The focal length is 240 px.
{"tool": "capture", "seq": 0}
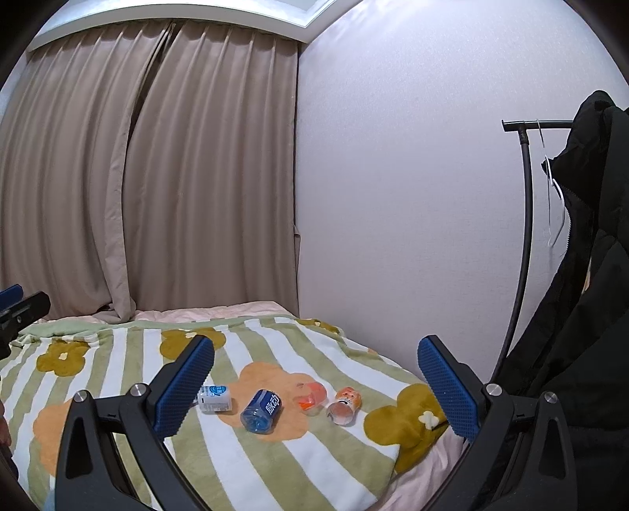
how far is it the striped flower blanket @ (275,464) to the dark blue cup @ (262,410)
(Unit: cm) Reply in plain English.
approx 11.4 centimetres
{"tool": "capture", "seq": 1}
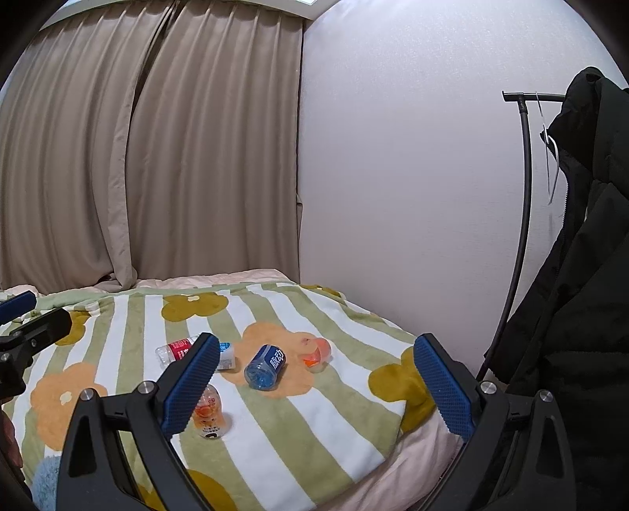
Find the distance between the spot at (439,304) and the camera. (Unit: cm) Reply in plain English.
Maybe 67.8 centimetres.
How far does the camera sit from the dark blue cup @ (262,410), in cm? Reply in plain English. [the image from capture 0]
It's 39.5 centimetres away.
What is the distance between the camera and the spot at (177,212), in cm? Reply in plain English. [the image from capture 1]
Depth: 104.2 centimetres.
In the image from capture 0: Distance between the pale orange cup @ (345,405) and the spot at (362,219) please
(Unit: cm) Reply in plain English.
Around 65.5 centimetres.
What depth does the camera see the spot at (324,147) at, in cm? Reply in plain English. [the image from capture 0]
I'd estimate 102.1 centimetres.
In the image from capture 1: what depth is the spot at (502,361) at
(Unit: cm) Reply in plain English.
I'd estimate 40.2 centimetres.
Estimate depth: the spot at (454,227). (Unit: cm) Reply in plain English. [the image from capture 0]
Roughly 58.6 centimetres from the viewpoint.
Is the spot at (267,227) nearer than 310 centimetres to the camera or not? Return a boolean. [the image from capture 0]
True
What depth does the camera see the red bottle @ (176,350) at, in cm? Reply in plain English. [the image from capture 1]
Its depth is about 43.7 centimetres.
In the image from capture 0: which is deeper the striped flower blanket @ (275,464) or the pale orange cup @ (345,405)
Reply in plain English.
It's the pale orange cup.
